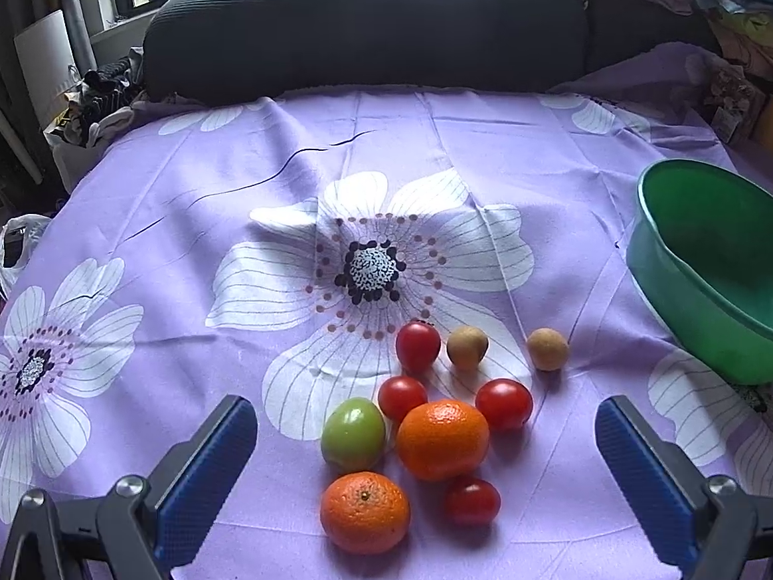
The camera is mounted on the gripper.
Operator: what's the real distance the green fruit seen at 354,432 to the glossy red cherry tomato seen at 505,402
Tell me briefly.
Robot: Straight line: 0.081 m.
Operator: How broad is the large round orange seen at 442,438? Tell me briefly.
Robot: About 0.046 m across.
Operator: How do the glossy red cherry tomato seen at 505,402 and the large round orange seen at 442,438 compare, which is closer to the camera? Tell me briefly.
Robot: Closer: the large round orange
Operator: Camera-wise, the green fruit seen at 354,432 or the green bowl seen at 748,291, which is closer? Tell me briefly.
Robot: It looks like the green fruit is nearer.
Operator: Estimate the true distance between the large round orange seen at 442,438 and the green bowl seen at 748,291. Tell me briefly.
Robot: 0.315 m
